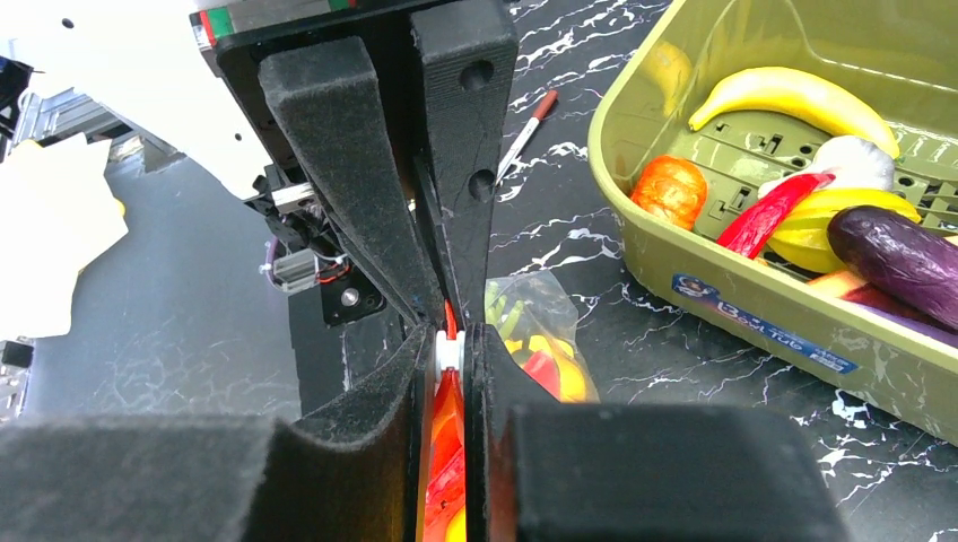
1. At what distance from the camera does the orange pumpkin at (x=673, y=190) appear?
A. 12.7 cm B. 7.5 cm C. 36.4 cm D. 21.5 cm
C
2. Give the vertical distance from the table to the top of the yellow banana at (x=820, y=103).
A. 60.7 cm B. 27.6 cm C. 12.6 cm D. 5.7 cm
D
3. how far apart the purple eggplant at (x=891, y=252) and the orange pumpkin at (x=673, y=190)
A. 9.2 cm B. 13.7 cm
B
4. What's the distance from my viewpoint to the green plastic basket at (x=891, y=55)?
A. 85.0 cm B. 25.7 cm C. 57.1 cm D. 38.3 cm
D
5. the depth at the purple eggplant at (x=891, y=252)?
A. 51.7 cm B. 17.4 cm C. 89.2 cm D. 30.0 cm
D
